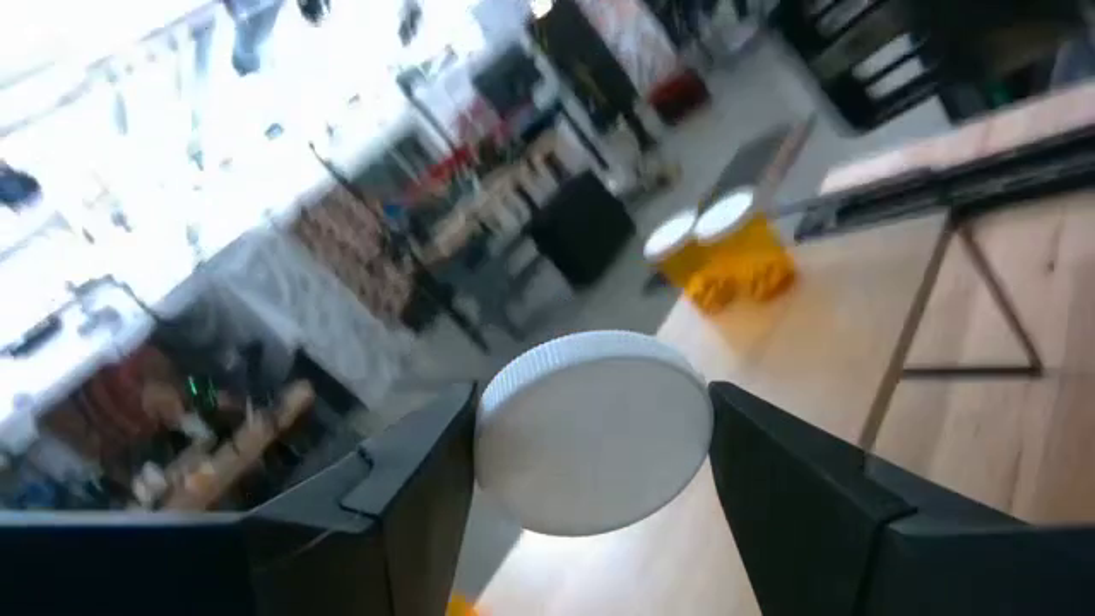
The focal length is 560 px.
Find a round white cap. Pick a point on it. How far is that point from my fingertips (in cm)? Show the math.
Where the fingertips would meet: pixel (602, 409), depth ~ 11.0 cm
Round white cap: pixel (597, 370), depth ~ 9.2 cm
Ahead = object depth - fingertip depth = 9.2 - 11.0 = -1.8 cm
Right of the fingertips ~ -0.2 cm
Down from the fingertips ~ -0.9 cm
Total distance = sqrt(ahead**2 + right**2 + down**2) = sqrt((-1.8)**2 + (-0.2)**2 + (-0.9)**2) = 2.0 cm
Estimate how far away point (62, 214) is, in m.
3.463
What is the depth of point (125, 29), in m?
3.575
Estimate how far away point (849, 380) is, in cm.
28.3
